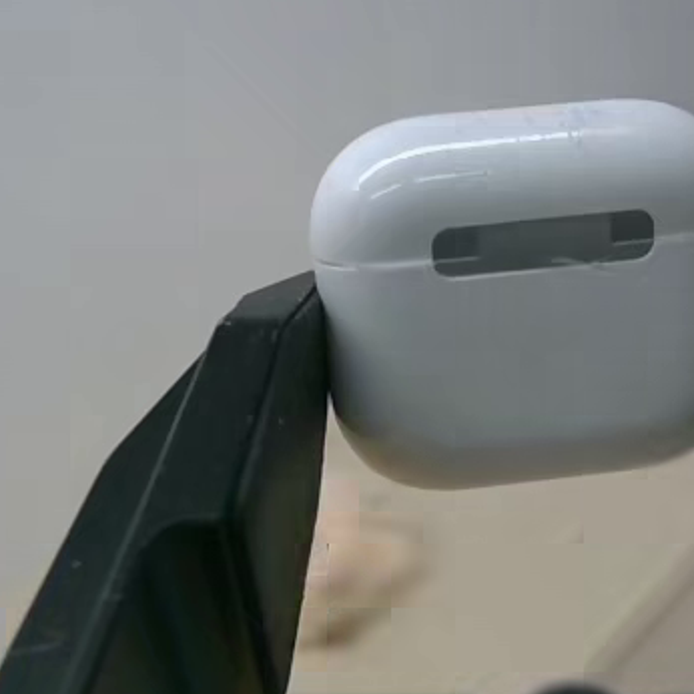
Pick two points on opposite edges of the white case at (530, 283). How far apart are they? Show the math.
Real span ≈ 4.2 cm
Edge pixels: (512, 109), (551, 476)
Span in pixels = √((551 − 512)² + (476 − 109)²) = 369 px
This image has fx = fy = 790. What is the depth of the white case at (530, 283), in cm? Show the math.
Depth = focal length × real span / span in pixels = 790 × 4.2 / 369 = 9.0 cm
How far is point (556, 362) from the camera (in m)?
0.088
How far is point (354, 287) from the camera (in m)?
0.085
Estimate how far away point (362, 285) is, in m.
0.085
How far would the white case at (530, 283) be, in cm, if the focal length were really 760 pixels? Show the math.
Depth = focal length × real span / span in pixels = 760 × 4.2 / 369 = 8.7 cm
